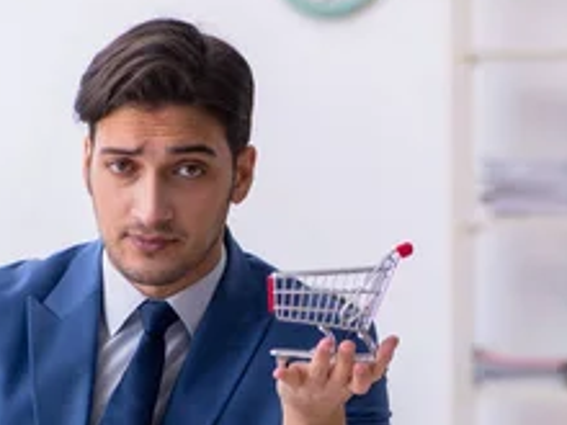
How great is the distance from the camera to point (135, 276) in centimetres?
260

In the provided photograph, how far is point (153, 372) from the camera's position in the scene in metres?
2.63

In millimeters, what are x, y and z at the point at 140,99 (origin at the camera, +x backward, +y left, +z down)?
(-2565, 168, -133)

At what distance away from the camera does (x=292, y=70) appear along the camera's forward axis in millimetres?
6180

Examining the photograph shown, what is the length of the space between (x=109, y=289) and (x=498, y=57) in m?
3.27

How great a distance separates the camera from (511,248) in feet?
20.0

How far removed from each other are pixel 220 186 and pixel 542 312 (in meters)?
3.57

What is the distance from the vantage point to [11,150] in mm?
6315

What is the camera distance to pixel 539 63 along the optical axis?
610cm

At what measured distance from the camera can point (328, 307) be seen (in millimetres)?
2343

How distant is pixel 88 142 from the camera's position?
267cm

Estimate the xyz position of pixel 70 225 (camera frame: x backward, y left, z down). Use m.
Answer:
(-6.28, 0.61, 0.04)

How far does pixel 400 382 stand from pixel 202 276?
351 centimetres

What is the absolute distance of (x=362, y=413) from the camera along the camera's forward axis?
2583mm

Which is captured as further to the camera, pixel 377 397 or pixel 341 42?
pixel 341 42

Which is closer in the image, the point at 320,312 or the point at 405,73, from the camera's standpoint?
the point at 320,312

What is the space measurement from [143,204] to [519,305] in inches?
143

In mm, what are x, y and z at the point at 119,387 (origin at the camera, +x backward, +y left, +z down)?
(-2615, 197, 211)

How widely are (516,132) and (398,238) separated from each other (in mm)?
444

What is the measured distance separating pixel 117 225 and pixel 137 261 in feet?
0.16
